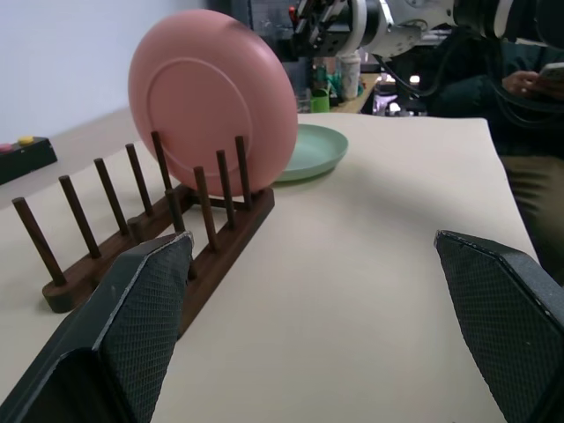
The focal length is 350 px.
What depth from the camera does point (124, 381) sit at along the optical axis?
2.41 inches

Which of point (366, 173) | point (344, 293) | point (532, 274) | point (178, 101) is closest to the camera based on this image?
point (532, 274)

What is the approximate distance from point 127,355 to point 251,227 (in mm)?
291

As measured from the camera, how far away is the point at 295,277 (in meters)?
0.299

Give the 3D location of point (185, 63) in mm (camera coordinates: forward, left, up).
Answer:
(317, 89, 139)

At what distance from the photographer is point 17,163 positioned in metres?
0.536

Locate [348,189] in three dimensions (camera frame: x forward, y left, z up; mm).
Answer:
(431, -82, 30)

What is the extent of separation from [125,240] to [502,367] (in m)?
0.334

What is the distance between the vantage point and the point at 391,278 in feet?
0.952

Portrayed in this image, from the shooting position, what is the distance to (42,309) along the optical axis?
0.280 metres

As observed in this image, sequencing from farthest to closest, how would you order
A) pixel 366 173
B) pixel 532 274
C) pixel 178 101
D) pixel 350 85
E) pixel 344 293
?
1. pixel 350 85
2. pixel 366 173
3. pixel 178 101
4. pixel 344 293
5. pixel 532 274

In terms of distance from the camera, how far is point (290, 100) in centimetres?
32.3

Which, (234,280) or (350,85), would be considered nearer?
(234,280)

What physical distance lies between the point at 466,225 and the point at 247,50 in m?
0.271

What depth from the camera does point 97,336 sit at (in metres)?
0.056

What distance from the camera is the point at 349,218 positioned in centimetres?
37.4

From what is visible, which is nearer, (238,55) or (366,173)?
(238,55)

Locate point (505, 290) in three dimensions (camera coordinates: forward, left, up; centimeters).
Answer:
(7.1, -4.6, -1.6)

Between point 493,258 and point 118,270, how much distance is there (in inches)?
3.16

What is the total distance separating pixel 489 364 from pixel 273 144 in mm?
282

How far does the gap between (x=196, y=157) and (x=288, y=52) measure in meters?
0.146

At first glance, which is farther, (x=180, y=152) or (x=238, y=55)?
(x=180, y=152)

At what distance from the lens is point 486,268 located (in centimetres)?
7.8
